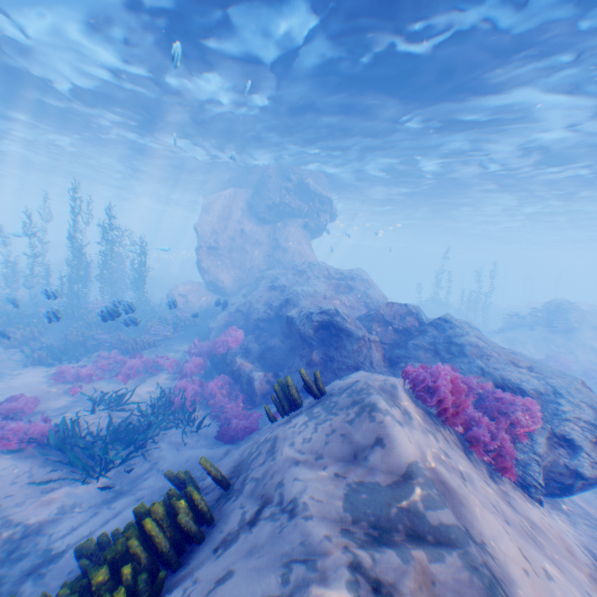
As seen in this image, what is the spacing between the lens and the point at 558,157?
16.8 m

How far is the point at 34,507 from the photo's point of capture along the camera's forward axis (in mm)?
5730

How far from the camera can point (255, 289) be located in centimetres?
1861

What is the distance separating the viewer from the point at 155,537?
11.1 feet

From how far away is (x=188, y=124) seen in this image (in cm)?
1747

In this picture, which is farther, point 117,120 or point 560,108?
point 117,120

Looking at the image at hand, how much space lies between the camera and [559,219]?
31234 mm

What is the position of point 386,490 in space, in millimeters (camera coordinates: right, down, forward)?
(957, 2082, 3242)

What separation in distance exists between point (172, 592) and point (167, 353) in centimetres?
1199

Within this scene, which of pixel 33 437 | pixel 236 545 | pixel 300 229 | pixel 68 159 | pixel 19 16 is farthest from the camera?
pixel 68 159

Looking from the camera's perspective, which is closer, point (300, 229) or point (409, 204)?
point (300, 229)

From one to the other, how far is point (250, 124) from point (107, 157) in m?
16.4

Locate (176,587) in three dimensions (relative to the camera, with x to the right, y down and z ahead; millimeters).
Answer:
(-1217, 2886, 2984)

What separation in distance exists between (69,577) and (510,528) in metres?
6.25

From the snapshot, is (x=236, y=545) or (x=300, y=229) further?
(x=300, y=229)

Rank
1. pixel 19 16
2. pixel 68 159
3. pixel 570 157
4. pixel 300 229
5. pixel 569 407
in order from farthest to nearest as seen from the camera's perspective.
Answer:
1. pixel 68 159
2. pixel 300 229
3. pixel 570 157
4. pixel 19 16
5. pixel 569 407

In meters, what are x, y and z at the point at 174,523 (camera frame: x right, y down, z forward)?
(-1.59, 2.90, 3.84)

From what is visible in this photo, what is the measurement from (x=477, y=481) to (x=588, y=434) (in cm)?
430

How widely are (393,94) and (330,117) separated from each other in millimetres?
3395

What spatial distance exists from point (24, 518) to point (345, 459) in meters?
6.16

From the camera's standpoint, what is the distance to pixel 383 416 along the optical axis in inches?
166

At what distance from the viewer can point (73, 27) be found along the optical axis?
10547 millimetres

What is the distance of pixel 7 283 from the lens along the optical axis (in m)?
19.2
